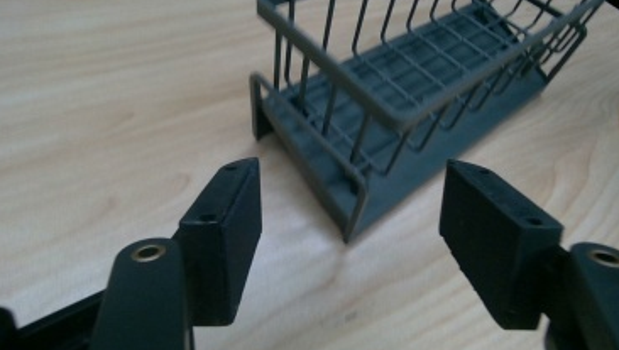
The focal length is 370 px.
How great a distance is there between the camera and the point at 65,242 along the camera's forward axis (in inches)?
7.61

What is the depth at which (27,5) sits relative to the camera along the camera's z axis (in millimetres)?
294

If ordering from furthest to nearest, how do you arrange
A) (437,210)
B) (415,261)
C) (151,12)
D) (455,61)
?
(151,12) → (455,61) → (437,210) → (415,261)

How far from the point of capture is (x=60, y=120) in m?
0.24

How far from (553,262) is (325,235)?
0.15 m

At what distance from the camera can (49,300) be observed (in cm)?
17.7

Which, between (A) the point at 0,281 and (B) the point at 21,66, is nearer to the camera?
(A) the point at 0,281

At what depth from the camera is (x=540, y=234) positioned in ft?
0.23

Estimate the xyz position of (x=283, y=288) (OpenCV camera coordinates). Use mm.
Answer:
(-14, 59, 194)

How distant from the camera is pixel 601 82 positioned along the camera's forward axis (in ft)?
1.07

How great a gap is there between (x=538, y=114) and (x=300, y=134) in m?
0.21

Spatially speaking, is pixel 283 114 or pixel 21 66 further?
pixel 21 66

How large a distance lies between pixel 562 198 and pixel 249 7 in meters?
0.29

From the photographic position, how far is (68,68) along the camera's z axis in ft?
0.86

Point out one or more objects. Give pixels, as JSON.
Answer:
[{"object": "grey wire basket", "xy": [430, 71]}]

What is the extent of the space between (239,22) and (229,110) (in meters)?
0.10

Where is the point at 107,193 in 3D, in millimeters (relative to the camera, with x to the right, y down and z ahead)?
(-116, 11, 212)

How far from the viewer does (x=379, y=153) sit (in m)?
0.21
